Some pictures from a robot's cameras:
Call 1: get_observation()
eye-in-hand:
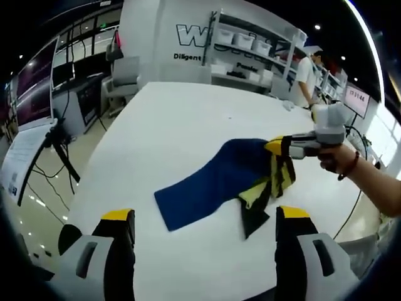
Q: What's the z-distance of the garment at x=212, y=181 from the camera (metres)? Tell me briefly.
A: 0.289m or so.
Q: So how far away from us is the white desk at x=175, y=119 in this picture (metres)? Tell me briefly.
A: Looks like 0.485m.
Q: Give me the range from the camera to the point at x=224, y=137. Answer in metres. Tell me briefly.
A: Roughly 0.441m from the viewpoint.
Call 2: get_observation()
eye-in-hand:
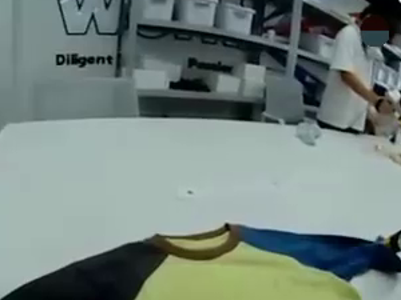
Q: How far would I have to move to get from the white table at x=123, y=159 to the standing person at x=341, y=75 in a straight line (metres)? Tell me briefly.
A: About 1.411m.
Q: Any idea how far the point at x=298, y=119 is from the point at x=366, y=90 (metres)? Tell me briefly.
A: roughly 1.179m
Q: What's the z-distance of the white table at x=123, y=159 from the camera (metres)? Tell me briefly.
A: I'd estimate 0.670m.
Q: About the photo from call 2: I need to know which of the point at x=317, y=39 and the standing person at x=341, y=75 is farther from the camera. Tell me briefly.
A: It would be the point at x=317, y=39.
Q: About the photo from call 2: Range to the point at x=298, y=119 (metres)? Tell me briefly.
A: The point at x=298, y=119 sits about 2.569m away.
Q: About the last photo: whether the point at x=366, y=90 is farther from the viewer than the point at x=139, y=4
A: nope
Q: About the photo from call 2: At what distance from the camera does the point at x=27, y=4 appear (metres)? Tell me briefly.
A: The camera is 1.970m from the point at x=27, y=4.
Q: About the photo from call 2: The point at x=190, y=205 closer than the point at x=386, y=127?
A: yep
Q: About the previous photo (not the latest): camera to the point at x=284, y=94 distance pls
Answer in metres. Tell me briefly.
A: It's roughly 2.039m from the lens.
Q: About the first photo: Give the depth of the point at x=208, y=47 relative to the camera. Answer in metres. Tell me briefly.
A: 1.900m from the camera.
